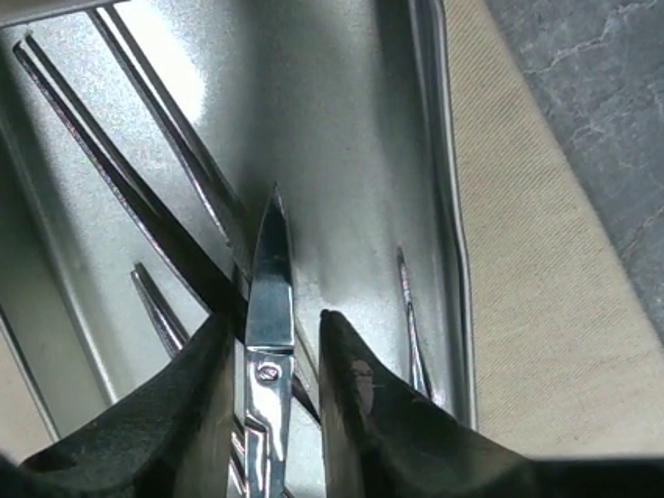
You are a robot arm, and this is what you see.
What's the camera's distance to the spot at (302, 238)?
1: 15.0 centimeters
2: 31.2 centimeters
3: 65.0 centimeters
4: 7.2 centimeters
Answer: 1
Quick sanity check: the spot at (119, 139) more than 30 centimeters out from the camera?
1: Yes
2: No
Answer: 2
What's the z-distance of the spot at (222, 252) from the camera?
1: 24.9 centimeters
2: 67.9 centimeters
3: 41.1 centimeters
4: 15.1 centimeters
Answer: 4
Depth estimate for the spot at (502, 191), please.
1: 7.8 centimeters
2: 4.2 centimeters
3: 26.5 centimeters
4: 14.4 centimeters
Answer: 4
